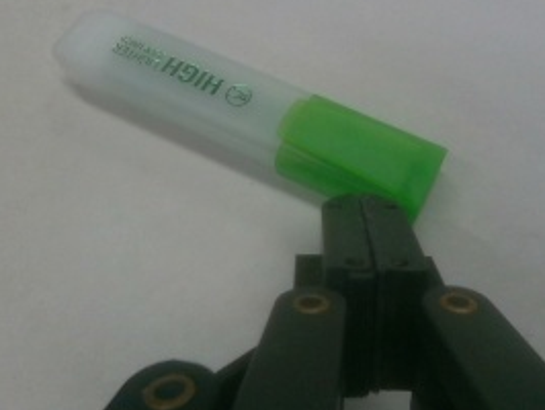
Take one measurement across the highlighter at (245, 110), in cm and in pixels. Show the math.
Actual span ≈ 2.3 cm
Opposite edges: (230, 148), (261, 74)
Apparent span = √((261 − 230)² + (148 − 74)²) = 80 px
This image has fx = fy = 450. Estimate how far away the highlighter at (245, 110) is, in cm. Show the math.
Distance = focal length × actual span ÷ apparent span = 450 × 2.3 ÷ 80 = 12.9 cm
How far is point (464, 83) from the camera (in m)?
0.141
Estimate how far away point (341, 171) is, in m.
0.117
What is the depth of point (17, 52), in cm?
15.4
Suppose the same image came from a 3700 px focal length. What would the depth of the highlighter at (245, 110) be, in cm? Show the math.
Distance = focal length × actual span ÷ apparent span = 3700 × 2.3 ÷ 80 = 106.4 cm
